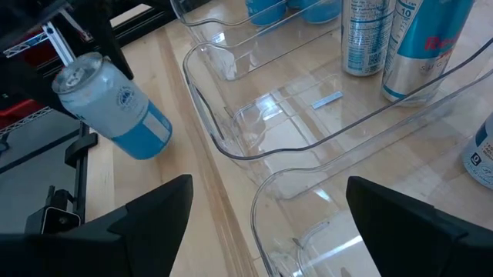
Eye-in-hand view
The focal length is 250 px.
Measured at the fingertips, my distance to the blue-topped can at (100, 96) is 207 mm.
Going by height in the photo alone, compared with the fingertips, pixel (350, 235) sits lower.
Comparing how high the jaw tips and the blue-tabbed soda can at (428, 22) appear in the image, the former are lower.
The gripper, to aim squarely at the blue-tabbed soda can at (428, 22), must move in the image up.
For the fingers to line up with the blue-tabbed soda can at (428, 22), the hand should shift 131 mm right.
